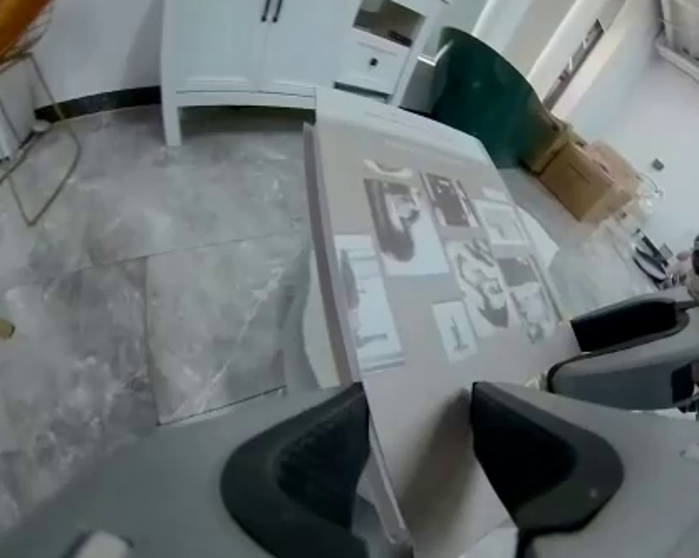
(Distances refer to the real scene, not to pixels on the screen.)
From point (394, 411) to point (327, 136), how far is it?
0.14 metres

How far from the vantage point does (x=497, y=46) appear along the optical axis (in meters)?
1.14

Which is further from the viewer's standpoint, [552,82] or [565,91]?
[565,91]

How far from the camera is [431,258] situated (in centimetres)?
11.4

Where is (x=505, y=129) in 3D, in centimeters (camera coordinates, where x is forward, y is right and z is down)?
(109.0, 82.2, -84.7)

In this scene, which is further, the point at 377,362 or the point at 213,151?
the point at 213,151

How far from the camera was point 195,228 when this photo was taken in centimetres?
65.3

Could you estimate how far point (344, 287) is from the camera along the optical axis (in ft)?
0.34

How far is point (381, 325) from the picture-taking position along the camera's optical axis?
0.335 feet

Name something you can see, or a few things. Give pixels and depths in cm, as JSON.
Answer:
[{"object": "book", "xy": [441, 275], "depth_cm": 11.3}]

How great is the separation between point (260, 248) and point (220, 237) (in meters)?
0.11

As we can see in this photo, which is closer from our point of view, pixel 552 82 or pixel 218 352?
pixel 218 352

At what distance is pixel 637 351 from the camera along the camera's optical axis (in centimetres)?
6.4

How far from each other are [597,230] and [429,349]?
2509 mm

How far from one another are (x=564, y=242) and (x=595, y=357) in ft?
5.12

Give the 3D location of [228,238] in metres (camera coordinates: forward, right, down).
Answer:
(0.656, -0.312, -0.099)

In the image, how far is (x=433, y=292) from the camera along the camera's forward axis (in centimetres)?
10.9

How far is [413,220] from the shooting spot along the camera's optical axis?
4.72 inches
